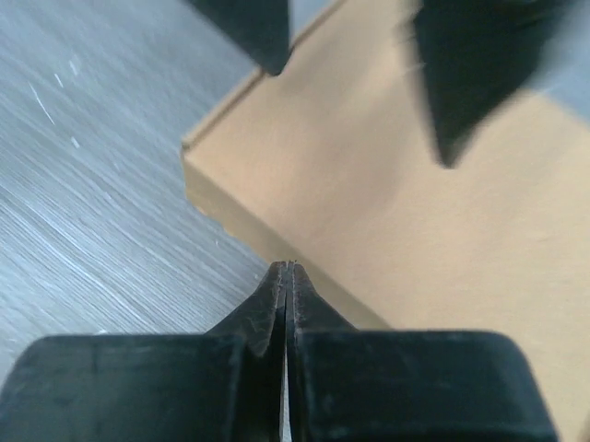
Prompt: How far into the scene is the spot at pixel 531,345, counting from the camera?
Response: 18.9 cm

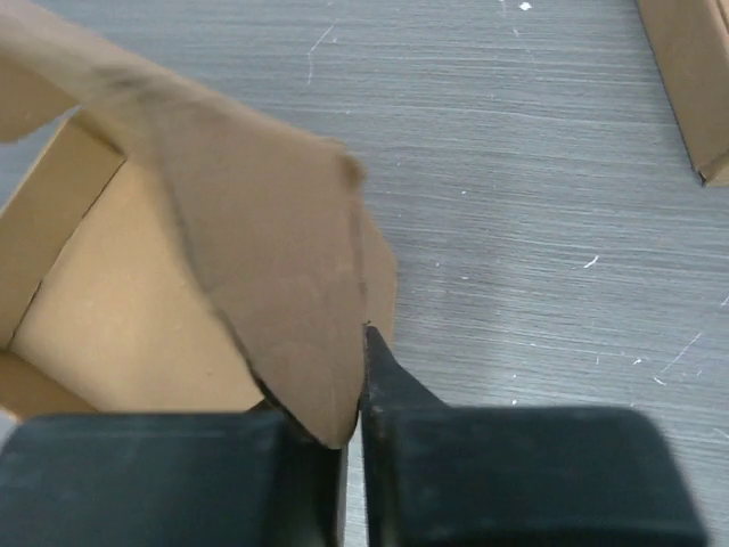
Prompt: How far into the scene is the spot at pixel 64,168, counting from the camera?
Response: 32.2 cm

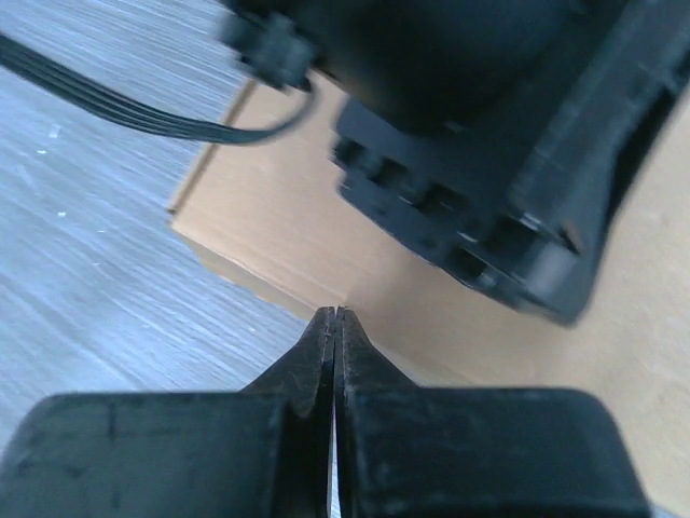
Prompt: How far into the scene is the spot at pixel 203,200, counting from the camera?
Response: 20.0 cm

